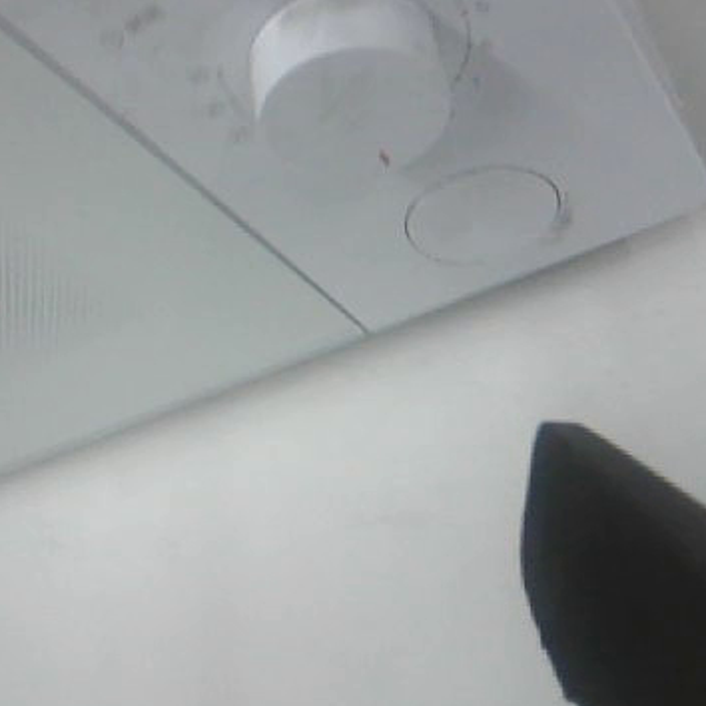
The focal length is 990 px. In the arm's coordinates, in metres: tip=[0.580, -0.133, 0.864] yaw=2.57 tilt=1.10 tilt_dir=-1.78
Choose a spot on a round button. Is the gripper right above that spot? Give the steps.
Round button: pixel (481, 216)
Spot straight below the gripper: (561, 703)
Offset right in the picture ~ 0.015 m (as if seen from straight overhead; perspective puts the point's pixel left of the landing spot)
Offset up in the picture ~ 0.094 m
Picture right, in the arm's axes = (cos(yaw), sin(yaw)) = (cos(2.57), sin(2.57)) = (-0.841, 0.541)
Picture up, in the arm's axes = (-sin(yaw), cos(yaw)) = (-0.541, -0.841)
Move = offset right * picture right + offset up * picture up = 0.015 * (-0.841, 0.541) + 0.094 * (-0.541, -0.841) = (-0.063, -0.071) m
New position = tip + move = (0.580, -0.133) + (-0.063, -0.071) = (0.517, -0.204) m
Length of the move = sqrt((-0.063)**2 + (-0.071)**2) = 0.095 m
Lined up (within 0.02 m)? 0.095 >= 0.02, so no
